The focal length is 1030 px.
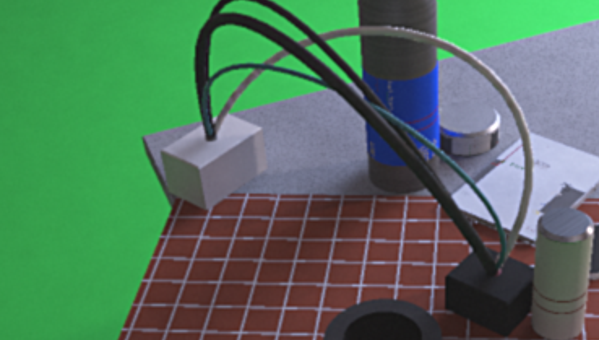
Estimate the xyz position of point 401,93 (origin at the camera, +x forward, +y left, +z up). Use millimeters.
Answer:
(1158, -115, 86)

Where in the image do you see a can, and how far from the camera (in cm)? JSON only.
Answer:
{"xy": [468, 129], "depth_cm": 127.6}

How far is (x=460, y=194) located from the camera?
1.208m

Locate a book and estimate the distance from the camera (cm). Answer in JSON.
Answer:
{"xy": [552, 184], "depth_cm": 120.7}

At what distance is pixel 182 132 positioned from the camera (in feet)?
4.582

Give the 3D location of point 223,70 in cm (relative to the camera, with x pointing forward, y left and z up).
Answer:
(106.8, 7.7, 10.1)

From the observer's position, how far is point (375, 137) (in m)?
1.209

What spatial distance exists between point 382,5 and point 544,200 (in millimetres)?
297

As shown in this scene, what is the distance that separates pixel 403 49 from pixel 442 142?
202 mm

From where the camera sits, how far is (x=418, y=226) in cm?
118.0

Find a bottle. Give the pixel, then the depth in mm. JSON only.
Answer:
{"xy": [400, 59], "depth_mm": 1134}

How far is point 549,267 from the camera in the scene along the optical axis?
0.953 meters

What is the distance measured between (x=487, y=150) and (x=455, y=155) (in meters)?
0.041

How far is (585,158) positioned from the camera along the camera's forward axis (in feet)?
4.085

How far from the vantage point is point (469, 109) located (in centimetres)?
131.4

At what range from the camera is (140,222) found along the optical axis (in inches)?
92.76
